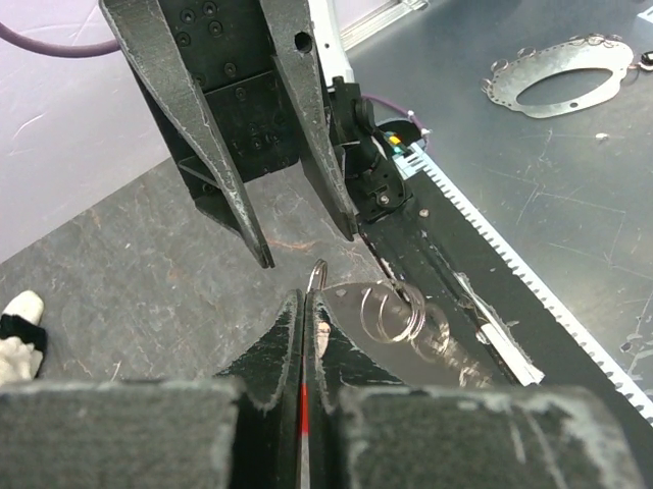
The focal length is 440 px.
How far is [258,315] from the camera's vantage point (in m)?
0.56

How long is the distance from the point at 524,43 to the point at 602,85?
0.445ft

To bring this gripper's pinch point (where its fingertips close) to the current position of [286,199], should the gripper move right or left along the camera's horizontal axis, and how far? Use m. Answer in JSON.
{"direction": "left", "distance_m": 0.052}

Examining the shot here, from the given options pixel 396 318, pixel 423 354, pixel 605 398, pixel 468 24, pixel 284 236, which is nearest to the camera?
pixel 605 398

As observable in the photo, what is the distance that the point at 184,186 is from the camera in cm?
73.2

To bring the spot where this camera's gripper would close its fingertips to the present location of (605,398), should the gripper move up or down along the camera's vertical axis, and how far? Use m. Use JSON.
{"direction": "down", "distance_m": 0.116}

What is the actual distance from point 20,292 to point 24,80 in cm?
35.0

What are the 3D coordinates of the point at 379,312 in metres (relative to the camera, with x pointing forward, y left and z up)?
(0.505, -0.059, -0.077)

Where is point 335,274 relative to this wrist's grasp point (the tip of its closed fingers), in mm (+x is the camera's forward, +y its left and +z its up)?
(399, -17, -18)

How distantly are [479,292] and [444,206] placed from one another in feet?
0.40

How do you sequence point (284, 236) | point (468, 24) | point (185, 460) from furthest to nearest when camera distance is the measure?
point (468, 24)
point (284, 236)
point (185, 460)

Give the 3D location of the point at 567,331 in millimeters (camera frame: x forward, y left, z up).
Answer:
(428, -231, -84)

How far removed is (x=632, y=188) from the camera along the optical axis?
480 mm

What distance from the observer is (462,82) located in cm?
64.3

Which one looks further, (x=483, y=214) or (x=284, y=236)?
(x=284, y=236)

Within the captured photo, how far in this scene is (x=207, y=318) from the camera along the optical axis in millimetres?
579

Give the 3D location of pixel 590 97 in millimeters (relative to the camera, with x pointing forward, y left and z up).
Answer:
(555, -326, 183)

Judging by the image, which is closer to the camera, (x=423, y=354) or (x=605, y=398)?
(x=605, y=398)

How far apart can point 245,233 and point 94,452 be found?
13.8cm

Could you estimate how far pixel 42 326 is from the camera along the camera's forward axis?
2.212 feet

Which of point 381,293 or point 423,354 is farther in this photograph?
point 381,293

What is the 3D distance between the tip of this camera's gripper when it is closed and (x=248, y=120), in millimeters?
106

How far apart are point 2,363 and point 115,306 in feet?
0.50

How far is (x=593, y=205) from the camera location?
1.588 feet

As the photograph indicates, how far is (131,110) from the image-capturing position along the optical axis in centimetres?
74.4

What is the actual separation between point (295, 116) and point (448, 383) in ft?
1.15

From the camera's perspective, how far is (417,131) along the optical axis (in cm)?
62.0
